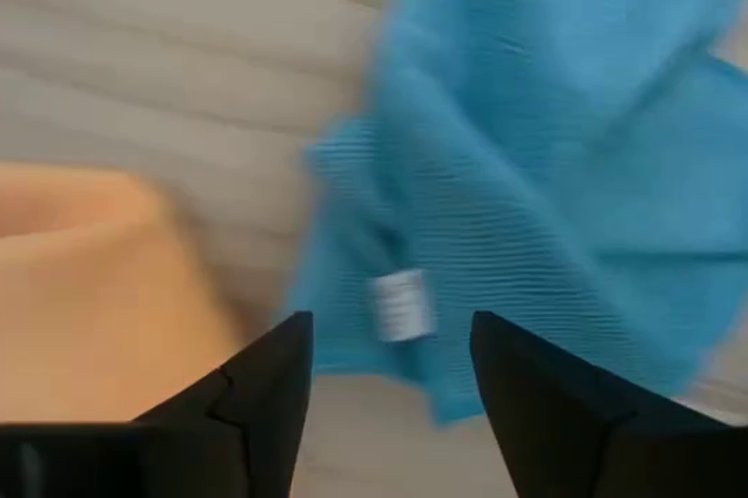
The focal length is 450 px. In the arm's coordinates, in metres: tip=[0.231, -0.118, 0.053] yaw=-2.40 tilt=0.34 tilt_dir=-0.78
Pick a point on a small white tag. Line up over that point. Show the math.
Small white tag: at (398, 288)
Going straight down, the gripper lands at: (388, 301)
Error right in the image ≈ 0.003 m
Error up in the image ≈ 0.004 m
Image right, in the arm's axes = (cos(yaw), sin(yaw)) = (cos(-2.40), sin(-2.40)) = (-0.737, -0.675)
Image up, in the arm's axes = (-sin(yaw), cos(yaw)) = (0.675, -0.737)
Move = error right × image right + error up × image up = 0.003 × (-0.737, -0.675) + 0.004 × (0.675, -0.737) = (0.000, -0.005) m
Target = tip + move = (0.231, -0.118) + (0.000, -0.005) = (0.231, -0.123) m
Distance to move = √(0.000² + (-0.005)²) = 0.005 m
Lined up before the move (within 0.02 m)? 0.005 < 0.02, so yes
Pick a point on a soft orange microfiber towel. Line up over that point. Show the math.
Soft orange microfiber towel: at (75, 325)
Going straight down, the gripper lands at: (388, 301)
Error right in the image ≈ -0.109 m
Error up in the image ≈ -0.008 m
Image right, in the arm's axes = (cos(yaw), sin(yaw)) = (cos(-2.40), sin(-2.40)) = (-0.737, -0.675)
Image up, in the arm's axes = (-sin(yaw), cos(yaw)) = (0.675, -0.737)
Move = error right × image right + error up × image up = -0.109 × (-0.737, -0.675) + (-0.008) × (0.675, -0.737) = (0.075, 0.079) m
Target = tip + move = (0.231, -0.118) + (0.075, 0.079) = (0.306, -0.039) m
Distance to move = √(0.075² + 0.079²) = 0.109 m
Lined up before the move (within 0.02 m)? 0.109 ≥ 0.02, so no
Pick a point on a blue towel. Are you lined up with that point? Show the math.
Blue towel: at (561, 165)
Going straight down, the gripper lands at: (388, 301)
Error right in the image ≈ 0.066 m
Error up in the image ≈ 0.050 m
Image right, in the arm's axes = (cos(yaw), sin(yaw)) = (cos(-2.40), sin(-2.40)) = (-0.737, -0.675)
Image up, in the arm's axes = (-sin(yaw), cos(yaw)) = (0.675, -0.737)
Move = error right × image right + error up × image up = 0.066 × (-0.737, -0.675) + 0.050 × (0.675, -0.737) = (-0.015, -0.081) m
Target = tip + move = (0.231, -0.118) + (-0.015, -0.081) = (0.216, -0.199) m
Distance to move = √((-0.015)² + (-0.081)²) = 0.082 m
Lined up (within 0.02 m)? 0.082 ≥ 0.02, so no
